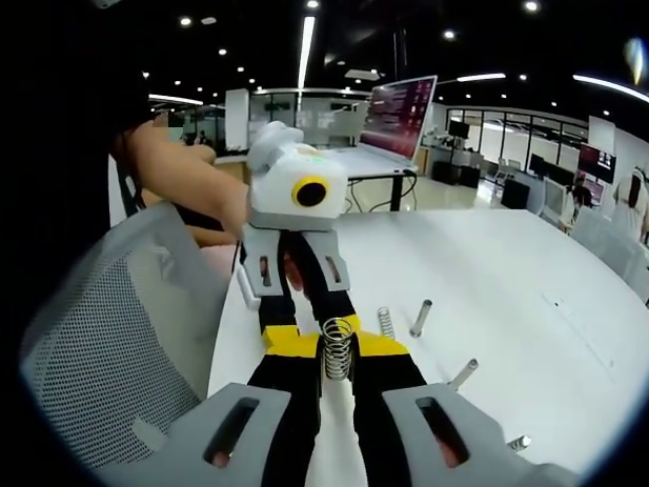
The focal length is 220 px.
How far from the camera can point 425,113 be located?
1.325 feet

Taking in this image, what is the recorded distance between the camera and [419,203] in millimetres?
3098

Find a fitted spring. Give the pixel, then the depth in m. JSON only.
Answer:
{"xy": [385, 322], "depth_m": 0.269}

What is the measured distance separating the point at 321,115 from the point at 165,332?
586.0 cm

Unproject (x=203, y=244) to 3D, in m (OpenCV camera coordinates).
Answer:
(-0.471, 0.007, 0.780)

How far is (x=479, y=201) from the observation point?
11.102 ft

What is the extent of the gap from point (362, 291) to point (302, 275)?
167 mm

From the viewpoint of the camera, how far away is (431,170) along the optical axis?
4390mm

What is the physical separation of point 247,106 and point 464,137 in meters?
5.242

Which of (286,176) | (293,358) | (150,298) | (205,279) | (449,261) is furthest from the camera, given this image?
(449,261)

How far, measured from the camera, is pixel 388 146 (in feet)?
1.808

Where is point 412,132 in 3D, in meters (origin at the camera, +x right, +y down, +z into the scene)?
(0.209, -0.264, 0.453)

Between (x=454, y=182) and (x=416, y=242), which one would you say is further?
(x=454, y=182)

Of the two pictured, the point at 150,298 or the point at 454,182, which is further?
the point at 454,182

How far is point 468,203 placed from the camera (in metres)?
3.216

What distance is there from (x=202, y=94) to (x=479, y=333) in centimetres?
680.1

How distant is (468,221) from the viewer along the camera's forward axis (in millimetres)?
595

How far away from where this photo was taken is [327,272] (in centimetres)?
17.8
